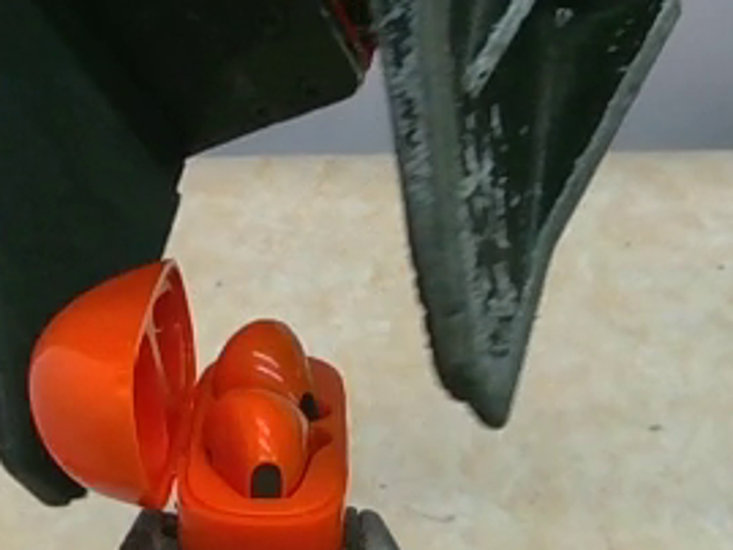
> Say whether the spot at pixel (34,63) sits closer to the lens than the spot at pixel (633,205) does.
Yes
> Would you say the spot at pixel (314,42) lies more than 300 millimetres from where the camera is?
No
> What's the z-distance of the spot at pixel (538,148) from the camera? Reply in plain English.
The camera sees the spot at pixel (538,148) at a depth of 141 millimetres.
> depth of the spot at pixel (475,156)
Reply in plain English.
The spot at pixel (475,156) has a depth from the camera of 119 millimetres.
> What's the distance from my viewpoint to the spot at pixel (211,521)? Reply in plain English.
The distance from the camera to the spot at pixel (211,521) is 115 millimetres.
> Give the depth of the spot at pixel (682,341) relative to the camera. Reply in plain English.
From where the picture was taken, the spot at pixel (682,341) is about 603 millimetres away.
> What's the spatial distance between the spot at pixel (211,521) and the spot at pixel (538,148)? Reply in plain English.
A string stretched from the spot at pixel (211,521) to the spot at pixel (538,148) would measure 63 millimetres.
